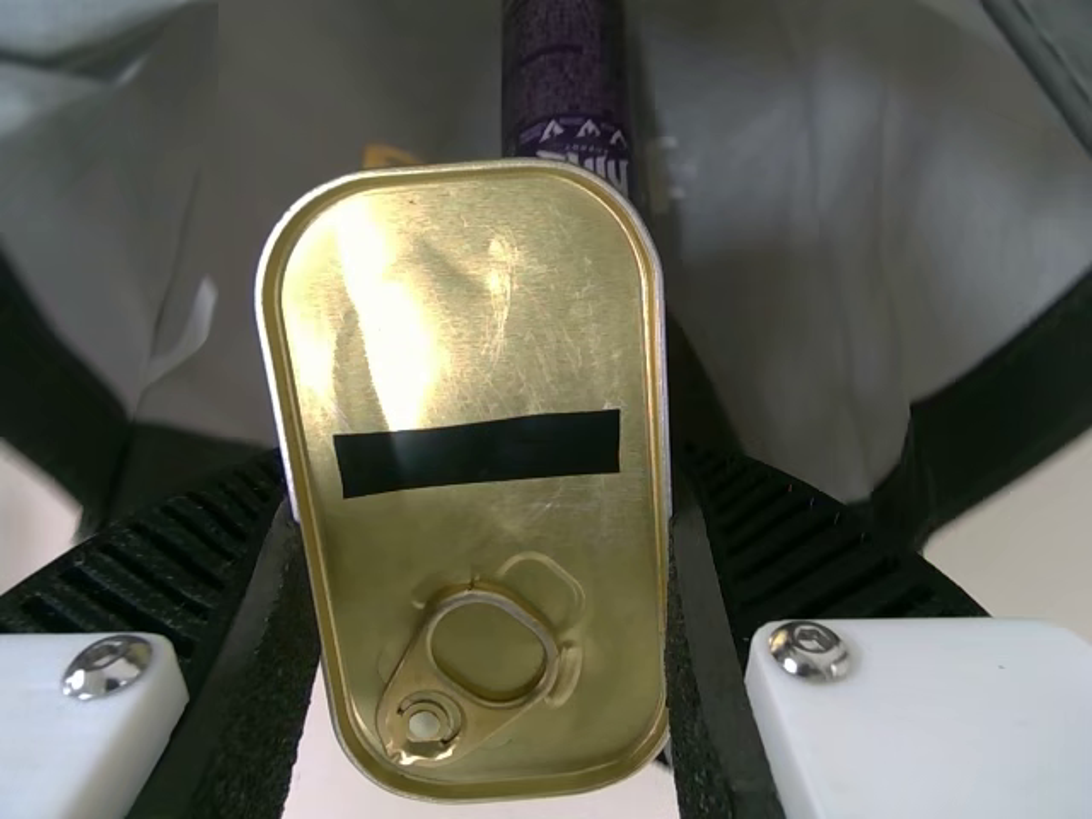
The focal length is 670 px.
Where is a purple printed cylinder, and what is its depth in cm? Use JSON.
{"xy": [565, 77], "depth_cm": 26.6}
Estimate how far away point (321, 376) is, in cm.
9.4
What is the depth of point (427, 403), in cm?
9.5
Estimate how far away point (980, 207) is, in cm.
27.9
